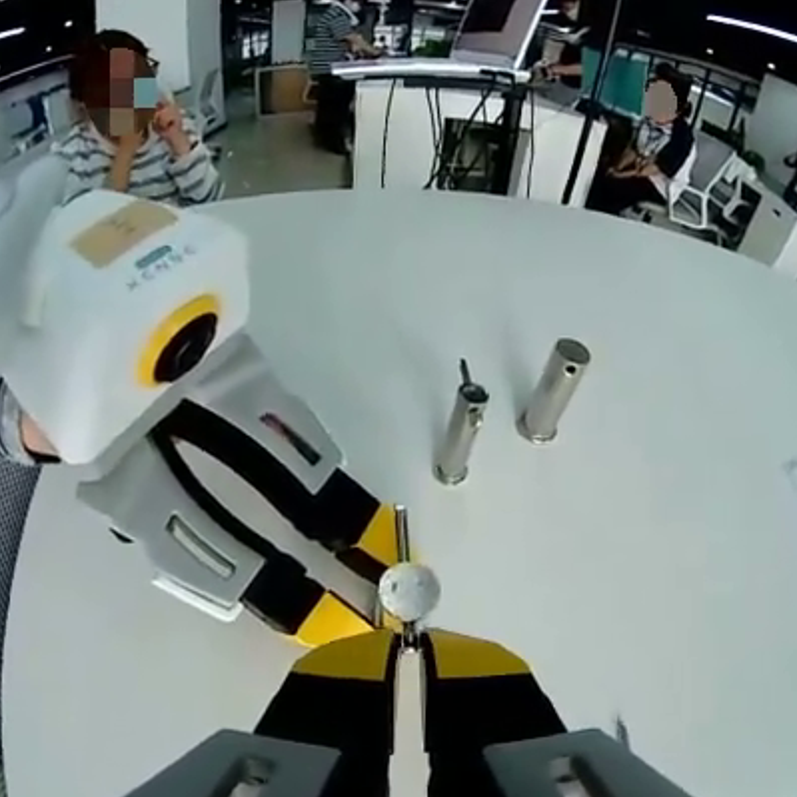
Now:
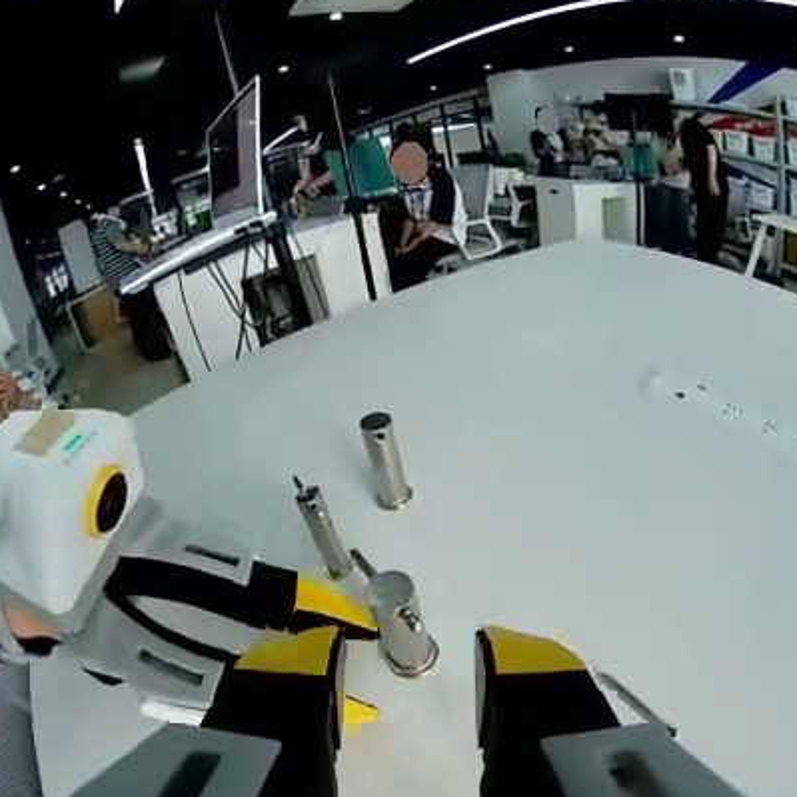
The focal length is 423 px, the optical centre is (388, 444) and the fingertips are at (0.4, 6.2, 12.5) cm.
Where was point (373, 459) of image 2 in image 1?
[545, 383]
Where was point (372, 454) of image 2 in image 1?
[547, 378]
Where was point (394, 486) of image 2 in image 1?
[548, 420]
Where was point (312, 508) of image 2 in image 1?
[470, 410]
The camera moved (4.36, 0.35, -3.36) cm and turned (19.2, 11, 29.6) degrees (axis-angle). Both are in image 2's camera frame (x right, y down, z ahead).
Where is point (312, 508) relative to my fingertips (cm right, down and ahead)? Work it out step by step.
Same point in image 1: (470, 410)
Lens distortion: small
Without the rotation = (470, 410) rotated by (-19.2, -11, -29.6) degrees = (400, 532)
Shift in x = 400 - 312 = 88 px
Pixels from centre = 400 - 388 = 12 px
Depth = (focal length · move right - pixels from centre · move ahead) / shift = (423 · 4.36 - 12 · (-3.36)) / 88 = (1844.28 - (-40.32)) / 88 = 1884.6 / 88 = 21.4 cm
Right of the camera = (x - centre x) · depth / focal length = (312 - 388) · 21.4 / 423 = -3.8 cm
Down from the camera = (y - centre y) · depth / focal length = (508 - 444) · 21.4 / 423 = 3.2 cm
From the fingertips = (right, down, depth) - fingertips = (-3.8, 3.2, 21.4) - (0.4, 6.2, 12.5) = (-4.2, -3.0, 8.9) cm
Is that point where the fingertips would close? no
